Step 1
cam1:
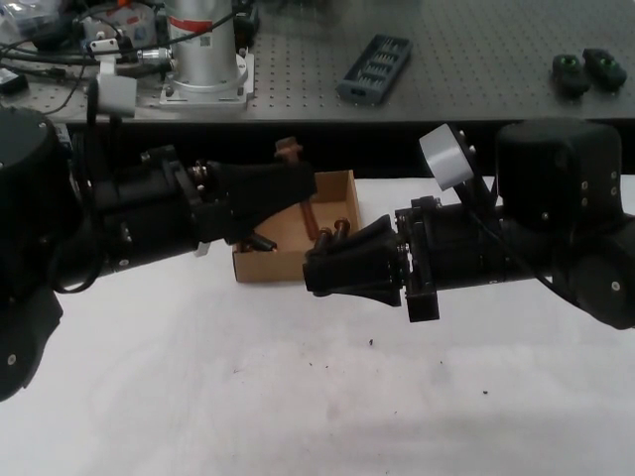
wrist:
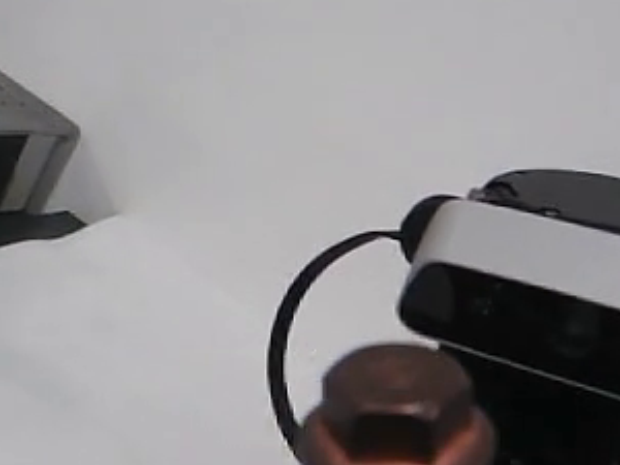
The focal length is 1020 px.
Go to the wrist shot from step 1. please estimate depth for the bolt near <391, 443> 96 millimetres.
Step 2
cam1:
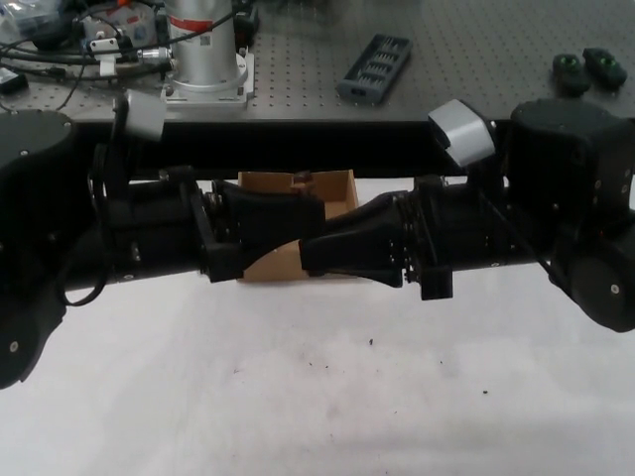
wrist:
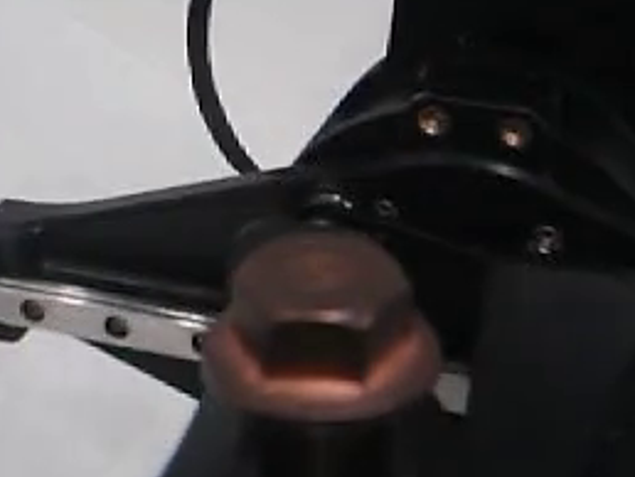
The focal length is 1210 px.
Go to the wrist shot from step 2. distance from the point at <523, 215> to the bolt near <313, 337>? 83 millimetres.
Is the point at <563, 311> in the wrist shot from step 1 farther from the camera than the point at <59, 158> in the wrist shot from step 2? Nope.
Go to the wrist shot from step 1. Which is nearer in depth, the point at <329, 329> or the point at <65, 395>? The point at <65, 395>.
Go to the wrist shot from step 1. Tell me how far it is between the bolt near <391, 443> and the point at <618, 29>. 662 millimetres.
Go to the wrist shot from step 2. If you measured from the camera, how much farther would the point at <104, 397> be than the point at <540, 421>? 359 millimetres.
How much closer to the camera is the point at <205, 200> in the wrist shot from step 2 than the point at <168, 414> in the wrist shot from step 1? 466 millimetres.
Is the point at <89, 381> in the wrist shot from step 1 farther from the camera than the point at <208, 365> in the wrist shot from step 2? Yep.
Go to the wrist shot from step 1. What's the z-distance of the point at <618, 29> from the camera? 704 millimetres.
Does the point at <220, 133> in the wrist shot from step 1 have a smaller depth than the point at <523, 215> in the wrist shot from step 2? Nope.
